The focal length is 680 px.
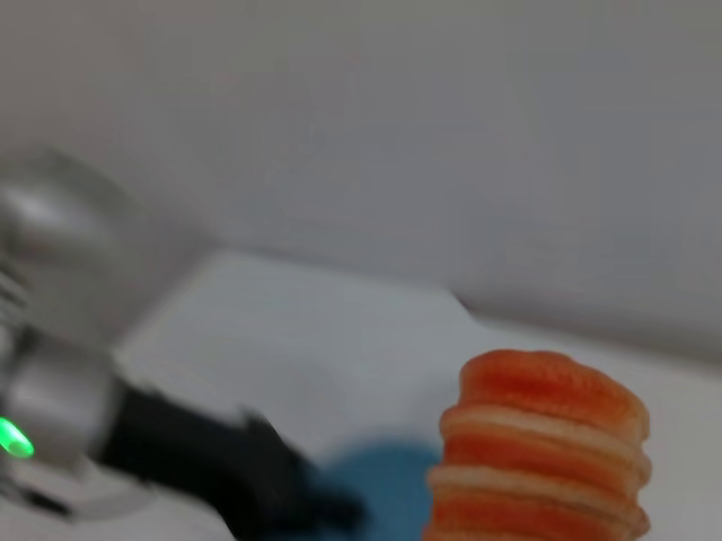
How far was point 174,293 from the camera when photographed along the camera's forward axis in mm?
850

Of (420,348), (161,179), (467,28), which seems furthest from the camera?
(161,179)

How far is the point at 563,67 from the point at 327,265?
0.38m

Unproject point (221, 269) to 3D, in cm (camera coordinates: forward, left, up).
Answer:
(83.9, 18.0, 0.3)

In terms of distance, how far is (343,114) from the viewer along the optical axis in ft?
1.73

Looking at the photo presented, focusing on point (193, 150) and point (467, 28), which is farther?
point (193, 150)

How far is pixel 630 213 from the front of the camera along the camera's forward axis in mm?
434

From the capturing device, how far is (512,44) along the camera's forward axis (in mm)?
398

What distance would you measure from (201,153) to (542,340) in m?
0.38

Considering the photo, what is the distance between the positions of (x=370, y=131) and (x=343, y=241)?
164mm

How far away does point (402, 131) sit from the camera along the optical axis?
0.50 m

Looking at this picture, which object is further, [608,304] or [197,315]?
[197,315]

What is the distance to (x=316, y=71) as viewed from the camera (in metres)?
0.51

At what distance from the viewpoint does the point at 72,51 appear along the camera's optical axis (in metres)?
0.67

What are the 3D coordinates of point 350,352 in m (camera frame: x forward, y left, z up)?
(0.617, 0.017, -0.073)

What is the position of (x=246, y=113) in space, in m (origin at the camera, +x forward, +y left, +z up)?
(0.595, 0.106, 0.138)

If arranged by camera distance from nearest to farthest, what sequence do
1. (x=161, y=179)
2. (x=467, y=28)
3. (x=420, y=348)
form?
(x=467, y=28)
(x=420, y=348)
(x=161, y=179)

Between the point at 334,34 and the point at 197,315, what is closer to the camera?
the point at 334,34

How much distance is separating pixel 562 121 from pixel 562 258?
11.9 centimetres

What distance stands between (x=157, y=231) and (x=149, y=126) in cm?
21.6

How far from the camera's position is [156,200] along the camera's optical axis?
32.26 inches

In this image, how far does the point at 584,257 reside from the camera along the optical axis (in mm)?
484

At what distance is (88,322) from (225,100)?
0.59 meters
